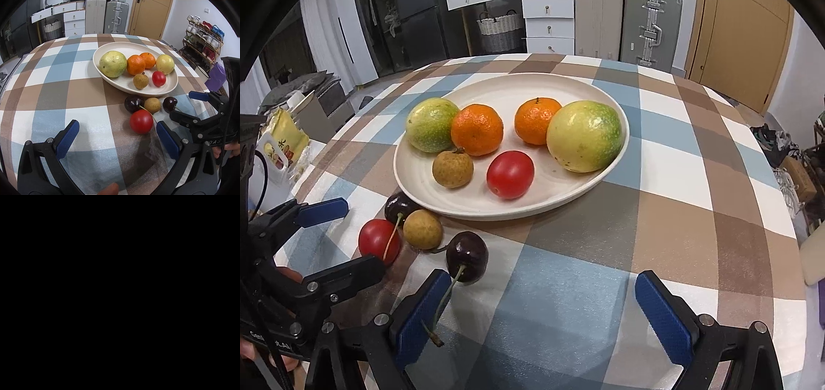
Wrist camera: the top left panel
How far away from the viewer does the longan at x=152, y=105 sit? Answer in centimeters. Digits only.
13.2

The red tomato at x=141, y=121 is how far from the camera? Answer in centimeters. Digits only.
10.8

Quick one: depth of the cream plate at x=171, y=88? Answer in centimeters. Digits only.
16.4

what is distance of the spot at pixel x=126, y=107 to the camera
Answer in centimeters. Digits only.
14.1

